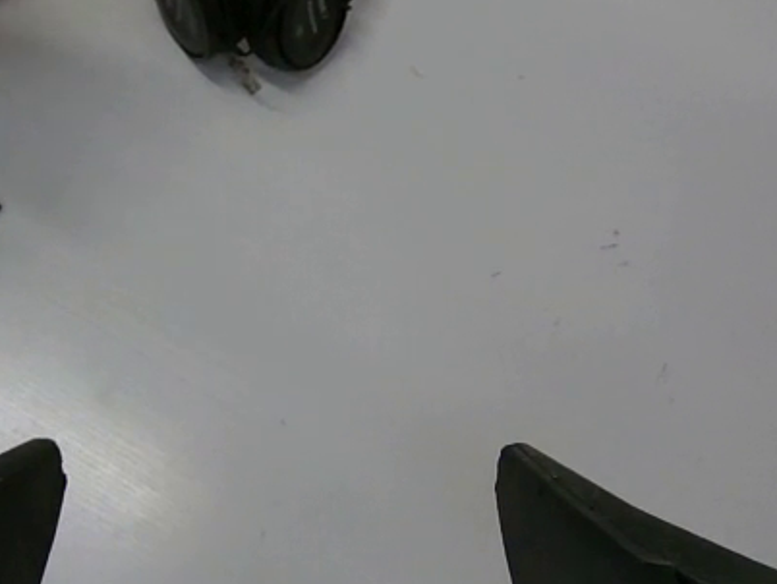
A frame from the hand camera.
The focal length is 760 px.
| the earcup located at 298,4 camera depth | 44.8cm. |
